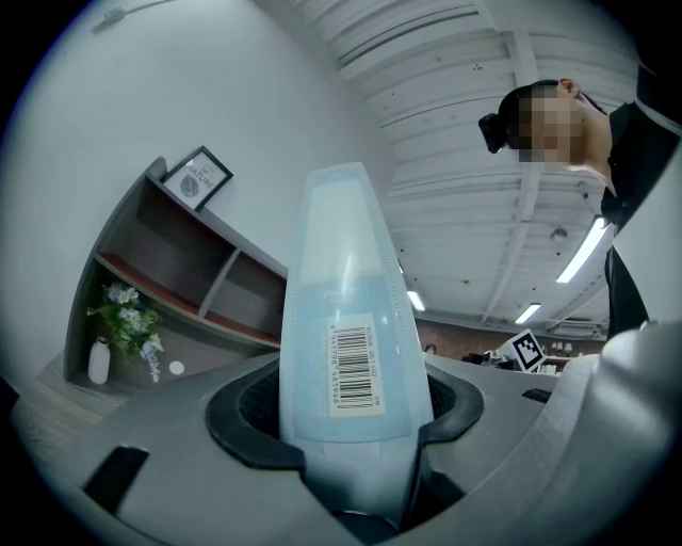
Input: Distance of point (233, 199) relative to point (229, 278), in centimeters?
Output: 26.9
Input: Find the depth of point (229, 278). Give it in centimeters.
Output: 47.3
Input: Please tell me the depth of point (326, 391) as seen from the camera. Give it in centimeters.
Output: 7.0
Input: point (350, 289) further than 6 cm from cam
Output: Yes.
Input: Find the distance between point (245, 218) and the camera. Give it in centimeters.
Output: 49.8
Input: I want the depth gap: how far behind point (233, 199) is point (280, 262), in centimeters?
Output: 15.8
